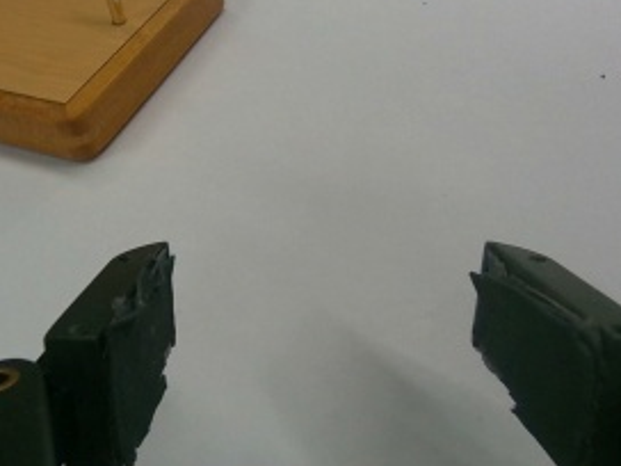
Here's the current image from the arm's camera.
**Question:** Please determine how far apart pixel <578, 439> and pixel <389, 339> are. Use centimeters. Reply in plain English.
**Answer:** Looks like 6.6 cm.

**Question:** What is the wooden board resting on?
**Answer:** The wooden board is resting on a white surface.

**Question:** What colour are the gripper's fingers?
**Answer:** The gripper's fingers are black.

**Question:** How far is pixel <421, 327> from me, looking through this camera, in centimeters? Reply in plain English.
**Answer:** 13.6 cm from the camera.

**Question:** Say how much deeper the thin upright pin located at <110, 3> sits than pixel <578, 439>. Use centimeters. Reply in plain English.
**Answer:** The thin upright pin located at <110, 3> is farther by 13.0 cm.

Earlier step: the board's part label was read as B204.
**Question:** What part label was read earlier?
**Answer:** The part label read earlier was B204.

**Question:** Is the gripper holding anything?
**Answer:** No, it's empty.

